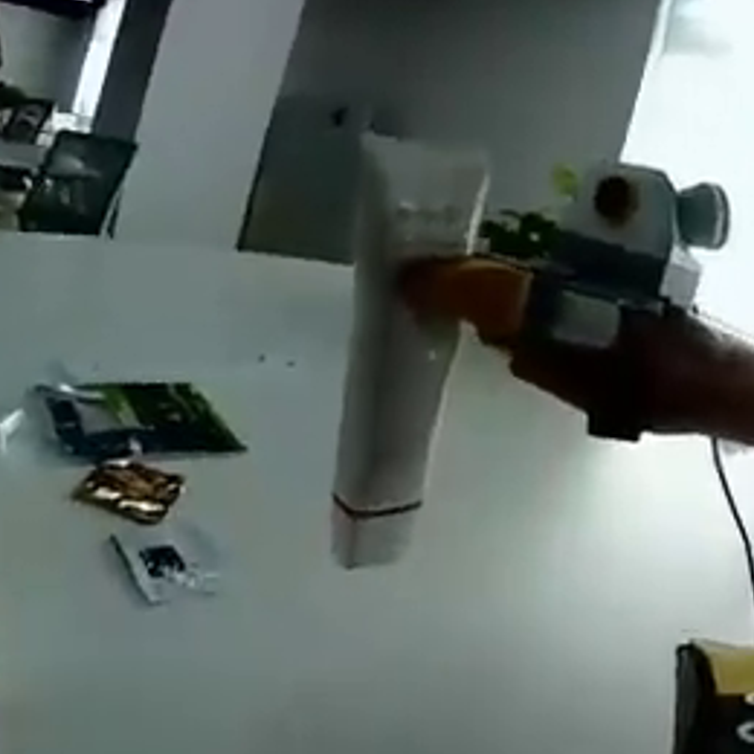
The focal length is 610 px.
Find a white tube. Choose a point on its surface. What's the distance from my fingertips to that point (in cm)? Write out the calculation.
Where the fingertips would meet: at (327, 613), depth ≈ 12.4 cm
White tube: at (421, 195), depth ≈ 21.7 cm
Forward = object depth − fingertip depth = 21.7 − 12.4 = 9.3 cm
Right of the fingertips ≈ 3.3 cm
Down from the fingertips ≈ -11.7 cm
Distance = √(forward² + right² + down²) = √(9.3² + 3.3² + (-11.7)²) = 15.3 cm
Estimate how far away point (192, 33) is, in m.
2.537
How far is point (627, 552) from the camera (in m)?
0.493
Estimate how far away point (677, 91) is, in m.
2.170
